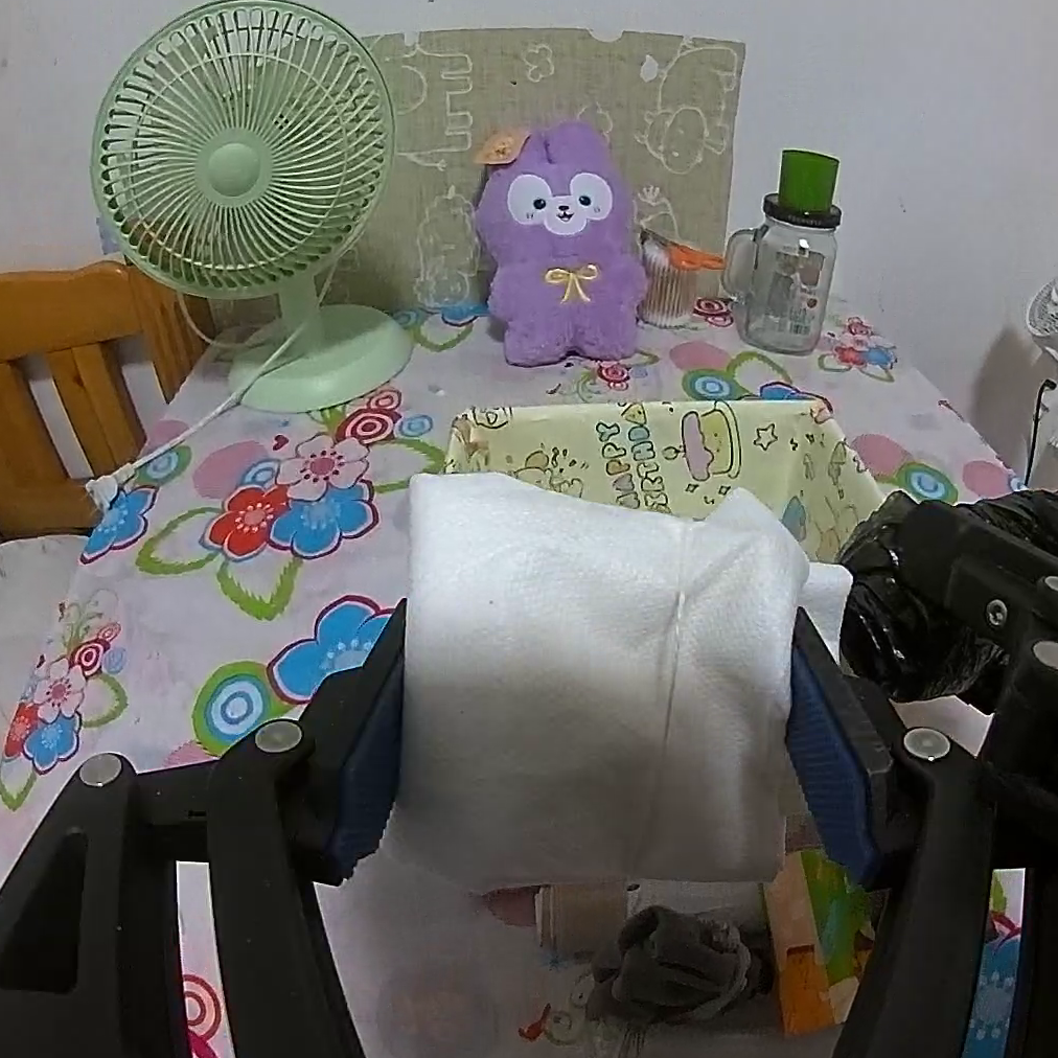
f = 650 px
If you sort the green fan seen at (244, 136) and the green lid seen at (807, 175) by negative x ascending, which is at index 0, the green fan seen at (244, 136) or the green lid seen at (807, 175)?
the green lid
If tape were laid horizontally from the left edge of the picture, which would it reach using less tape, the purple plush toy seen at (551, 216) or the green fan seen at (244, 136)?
the green fan
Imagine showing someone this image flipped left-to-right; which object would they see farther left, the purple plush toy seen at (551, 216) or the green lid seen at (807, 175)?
the green lid
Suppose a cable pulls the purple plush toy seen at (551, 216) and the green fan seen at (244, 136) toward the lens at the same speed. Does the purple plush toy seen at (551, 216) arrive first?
no
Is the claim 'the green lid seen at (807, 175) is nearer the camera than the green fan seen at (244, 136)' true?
no
